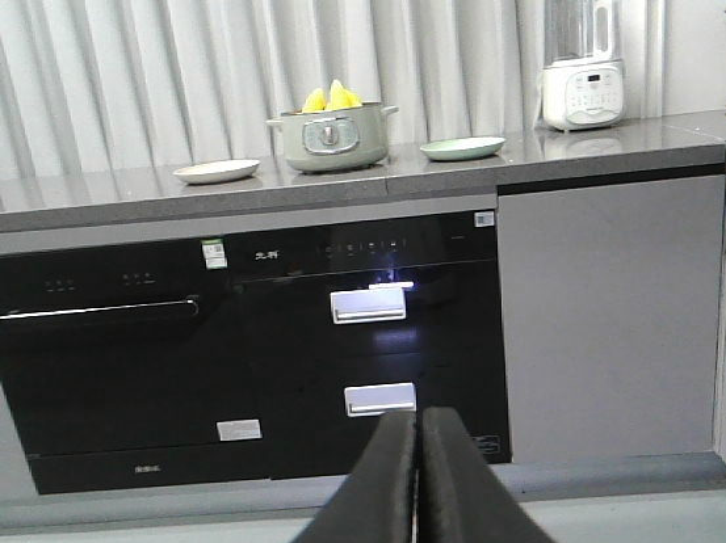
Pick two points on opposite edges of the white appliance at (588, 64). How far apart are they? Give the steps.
Physical span ≈ 18.7 cm
Edge pixels: (548, 64), (622, 64)
Span in the image = 622 − 548 = 74 px
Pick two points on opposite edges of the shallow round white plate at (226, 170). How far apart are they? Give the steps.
Physical span ≈ 17.3 cm
Edge pixels: (178, 176), (256, 167)
Span in the image = √((256 − 178)² + (176 − 167)²) = 79 px
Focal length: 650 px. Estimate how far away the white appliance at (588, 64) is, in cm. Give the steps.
Distance = focal length × physical span ÷ span in the image = 650 × 18.7 ÷ 74 = 164.3 cm
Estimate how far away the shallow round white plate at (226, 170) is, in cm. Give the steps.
Distance = focal length × physical span ÷ span in the image = 650 × 17.3 ÷ 79 = 142.3 cm
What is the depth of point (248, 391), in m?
1.519
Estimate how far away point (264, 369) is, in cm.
149.9
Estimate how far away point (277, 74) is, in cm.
185.9
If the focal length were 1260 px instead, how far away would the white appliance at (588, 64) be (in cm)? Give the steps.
Distance = focal length × physical span ÷ span in the image = 1260 × 18.7 ÷ 74 = 318.4 cm
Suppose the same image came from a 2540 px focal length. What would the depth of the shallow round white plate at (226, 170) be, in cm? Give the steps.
Distance = focal length × physical span ÷ span in the image = 2540 × 17.3 ÷ 79 = 556.2 cm
